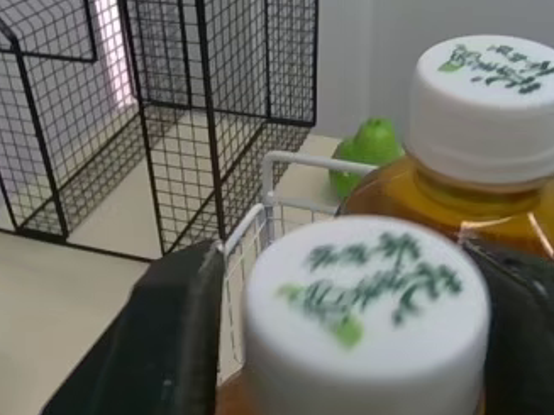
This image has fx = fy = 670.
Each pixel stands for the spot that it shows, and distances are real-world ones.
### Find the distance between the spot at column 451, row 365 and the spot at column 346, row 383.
1.1 cm

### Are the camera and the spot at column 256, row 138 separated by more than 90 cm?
No

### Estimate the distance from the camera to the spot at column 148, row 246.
55.7 cm

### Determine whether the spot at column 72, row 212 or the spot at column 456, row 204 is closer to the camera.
The spot at column 456, row 204

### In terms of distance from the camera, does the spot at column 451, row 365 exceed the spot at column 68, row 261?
No

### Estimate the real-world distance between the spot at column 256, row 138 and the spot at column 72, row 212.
19.3 cm

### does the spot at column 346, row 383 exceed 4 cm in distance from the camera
Yes

